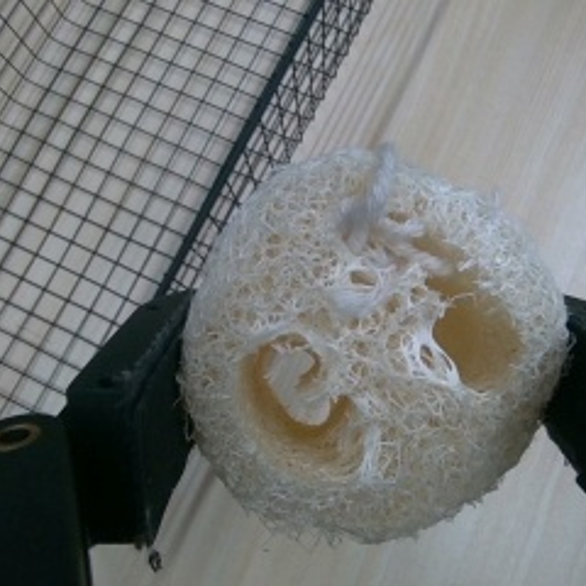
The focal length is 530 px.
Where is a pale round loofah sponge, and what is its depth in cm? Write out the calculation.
Location: (374, 335)
Edges: (284, 528), (447, 184)
Span in the image = √((447 - 284)² + (528 - 184)²) = 381 px
Real span ≈ 5.3 cm
Distance = focal length × real span / span in the image = 530 × 5.3 / 381 = 7.4 cm
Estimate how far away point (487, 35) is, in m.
0.273
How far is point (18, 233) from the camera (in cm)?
25.9
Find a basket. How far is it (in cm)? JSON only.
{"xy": [45, 137], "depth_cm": 26.8}
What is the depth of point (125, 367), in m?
0.069
